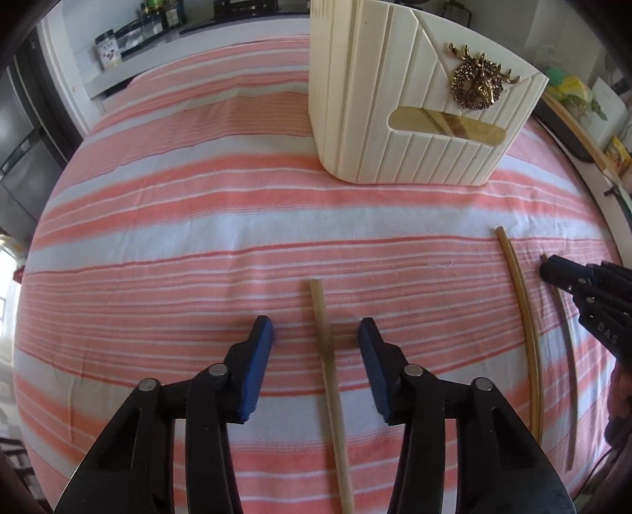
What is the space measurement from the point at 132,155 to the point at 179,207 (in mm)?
116

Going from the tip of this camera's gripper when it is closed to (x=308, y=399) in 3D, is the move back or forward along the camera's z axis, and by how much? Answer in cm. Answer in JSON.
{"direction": "back", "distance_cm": 2.2}

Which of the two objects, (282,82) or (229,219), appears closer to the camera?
(229,219)

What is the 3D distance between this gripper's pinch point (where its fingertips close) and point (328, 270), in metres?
0.032

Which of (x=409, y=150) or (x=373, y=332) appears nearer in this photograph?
(x=373, y=332)

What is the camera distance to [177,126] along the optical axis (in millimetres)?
196

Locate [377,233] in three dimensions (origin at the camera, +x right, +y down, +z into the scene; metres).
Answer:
(0.040, -0.018, 0.149)

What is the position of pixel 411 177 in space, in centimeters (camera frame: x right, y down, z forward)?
(7.1, -6.2, 16.2)

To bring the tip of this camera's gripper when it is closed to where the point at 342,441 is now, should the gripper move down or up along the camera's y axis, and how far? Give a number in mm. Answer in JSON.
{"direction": "down", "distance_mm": 56}

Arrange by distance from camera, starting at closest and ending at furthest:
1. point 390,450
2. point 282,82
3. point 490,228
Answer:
point 390,450 → point 490,228 → point 282,82

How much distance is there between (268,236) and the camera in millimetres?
145

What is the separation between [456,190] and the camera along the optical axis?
170 mm

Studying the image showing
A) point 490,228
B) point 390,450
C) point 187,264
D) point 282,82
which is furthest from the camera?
point 282,82

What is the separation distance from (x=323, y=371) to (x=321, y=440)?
0.124ft

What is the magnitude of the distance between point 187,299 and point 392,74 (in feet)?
0.540

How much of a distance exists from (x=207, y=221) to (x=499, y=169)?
0.277m

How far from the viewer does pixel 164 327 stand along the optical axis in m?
0.119

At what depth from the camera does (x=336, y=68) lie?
100mm

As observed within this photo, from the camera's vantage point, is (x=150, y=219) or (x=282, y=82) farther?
(x=282, y=82)

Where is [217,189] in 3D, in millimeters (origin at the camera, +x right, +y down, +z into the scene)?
(-69, -51, 159)

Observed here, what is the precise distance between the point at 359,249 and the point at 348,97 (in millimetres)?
89

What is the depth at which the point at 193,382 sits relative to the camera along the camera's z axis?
0.068 meters

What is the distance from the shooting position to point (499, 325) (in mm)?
124

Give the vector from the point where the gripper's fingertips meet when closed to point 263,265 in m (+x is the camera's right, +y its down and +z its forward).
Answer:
(-0.029, -0.033, 0.007)

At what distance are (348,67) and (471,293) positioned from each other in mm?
151

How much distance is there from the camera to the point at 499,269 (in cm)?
14.2

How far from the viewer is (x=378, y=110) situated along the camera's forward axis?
112 mm
